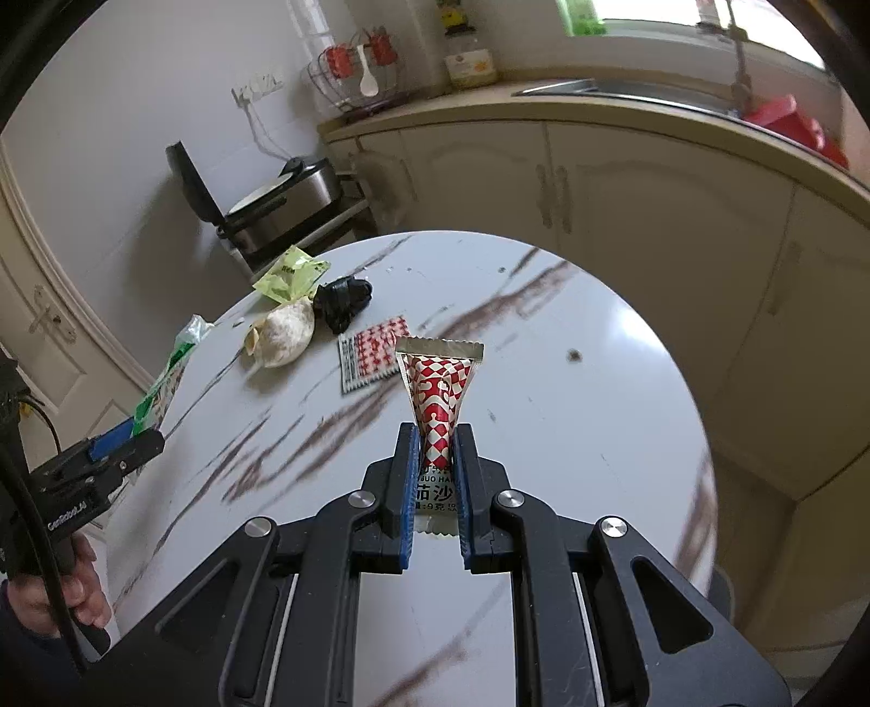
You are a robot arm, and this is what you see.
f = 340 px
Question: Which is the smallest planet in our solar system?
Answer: Mercury is the smallest planet in our solar system.

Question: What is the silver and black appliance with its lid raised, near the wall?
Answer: A rice cooker

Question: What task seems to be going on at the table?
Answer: Picking up and clearing small items

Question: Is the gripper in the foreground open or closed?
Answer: It is closed around the item it is holding.

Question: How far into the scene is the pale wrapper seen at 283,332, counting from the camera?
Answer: 0.272 m

